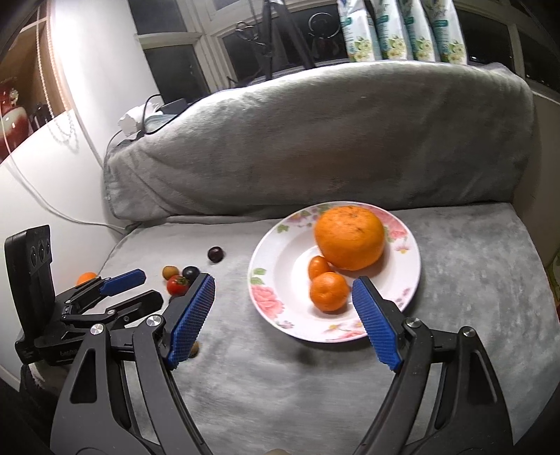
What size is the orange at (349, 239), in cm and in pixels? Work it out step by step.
Real span: about 6.5 cm
Endpoints: (349, 206), (349, 270)
Apparent span = 270 - 206 = 64 px
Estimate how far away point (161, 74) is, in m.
0.644
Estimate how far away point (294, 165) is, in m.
0.266
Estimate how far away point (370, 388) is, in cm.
12.6
